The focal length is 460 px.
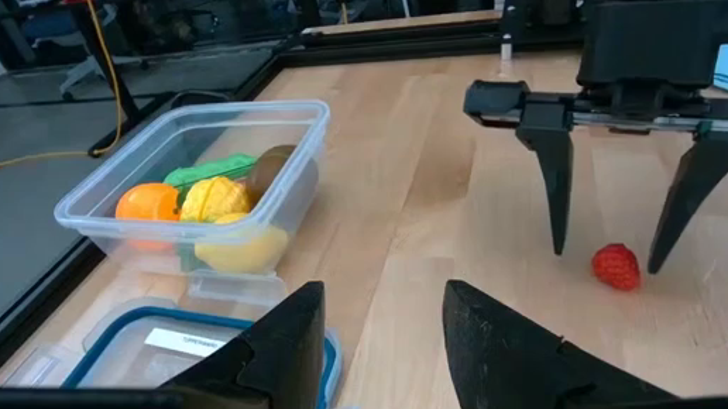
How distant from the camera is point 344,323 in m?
0.277

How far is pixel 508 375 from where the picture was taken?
7.3 centimetres

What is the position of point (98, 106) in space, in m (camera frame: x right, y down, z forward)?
(-1.844, -0.679, 3.101)

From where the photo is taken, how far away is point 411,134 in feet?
1.474

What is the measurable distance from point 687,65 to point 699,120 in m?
0.042

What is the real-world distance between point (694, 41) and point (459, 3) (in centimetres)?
73.0

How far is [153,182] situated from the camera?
1.284 feet

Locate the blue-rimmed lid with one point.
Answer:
(195, 347)

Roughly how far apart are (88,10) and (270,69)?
2.104 metres

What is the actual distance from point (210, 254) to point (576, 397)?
0.887ft

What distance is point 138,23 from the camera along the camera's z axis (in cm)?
348.6

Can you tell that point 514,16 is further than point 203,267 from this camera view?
Yes

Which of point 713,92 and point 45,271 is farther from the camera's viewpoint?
point 713,92

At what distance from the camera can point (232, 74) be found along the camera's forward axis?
10.059ft

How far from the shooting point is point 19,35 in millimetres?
3612

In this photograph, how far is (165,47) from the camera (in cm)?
359.4

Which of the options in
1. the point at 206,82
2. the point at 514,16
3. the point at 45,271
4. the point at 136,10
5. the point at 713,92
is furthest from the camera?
the point at 136,10

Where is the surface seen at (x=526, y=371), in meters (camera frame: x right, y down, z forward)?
(0.024, 0.025, 0.067)
